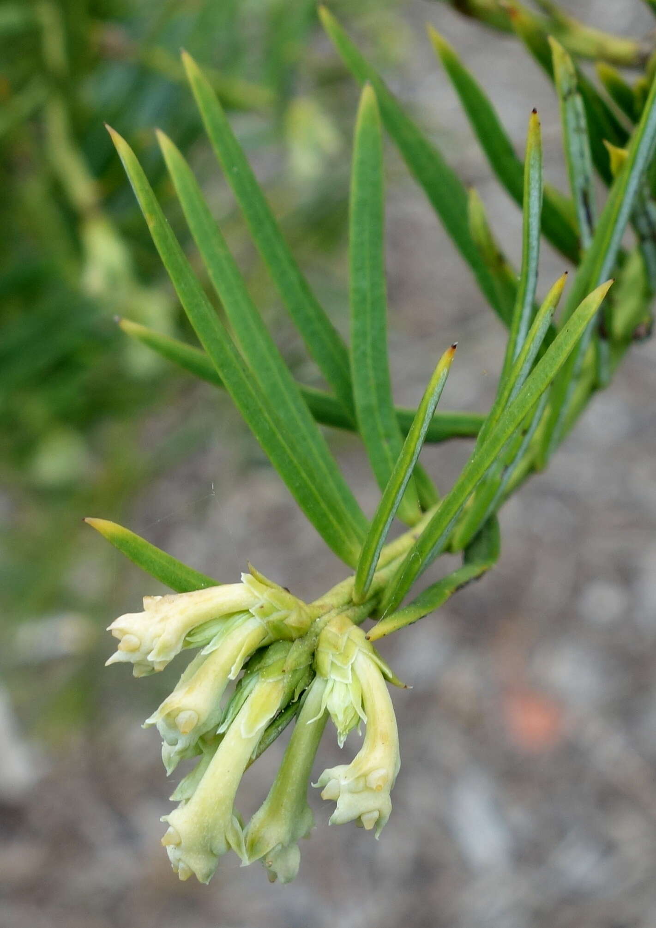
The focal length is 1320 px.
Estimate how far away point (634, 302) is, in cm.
10.7
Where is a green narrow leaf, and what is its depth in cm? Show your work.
Location: (240, 375)
Edges: (111, 130), (352, 564)
Span in the image = √((352 − 111)² + (564 − 130)²) = 496 px
Physical span ≈ 3.2 cm
Distance = focal length × physical span / span in the image = 1320 × 3.2 / 496 = 8.5 cm
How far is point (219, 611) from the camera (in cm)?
7.9
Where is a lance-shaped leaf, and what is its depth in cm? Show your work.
Location: (371, 304)
Edges: (364, 89), (405, 520)
Span in the image = √((405 − 364)² + (520 − 89)²) = 433 px
Physical span ≈ 3.1 cm
Distance = focal length × physical span / span in the image = 1320 × 3.1 / 433 = 9.5 cm
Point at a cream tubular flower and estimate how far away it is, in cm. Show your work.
Location: (371, 758)
Edges: (360, 823), (362, 634)
Span in the image = √((362 − 360)² + (823 − 634)²) = 189 px
Physical span ≈ 1.1 cm
Distance = focal length × physical span / span in the image = 1320 × 1.1 / 189 = 7.7 cm
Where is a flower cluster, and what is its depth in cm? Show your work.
Location: (258, 713)
Edges: (219, 587), (297, 871)
Span in the image = √((297 − 219)² + (871 − 587)²) = 295 px
Physical span ≈ 1.7 cm
Distance = focal length × physical span / span in the image = 1320 × 1.7 / 295 = 7.6 cm
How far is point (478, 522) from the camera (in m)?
0.091
